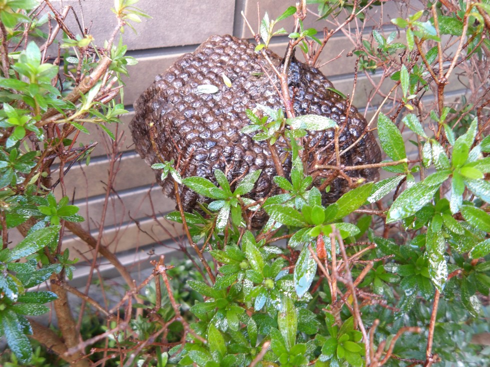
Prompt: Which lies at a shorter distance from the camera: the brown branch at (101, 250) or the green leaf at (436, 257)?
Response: It's the green leaf.

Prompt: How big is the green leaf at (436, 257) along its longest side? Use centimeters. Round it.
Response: I'd put the green leaf at (436, 257) at 4 cm.

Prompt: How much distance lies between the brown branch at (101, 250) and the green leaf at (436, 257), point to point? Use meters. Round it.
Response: Just about 0.32 m.

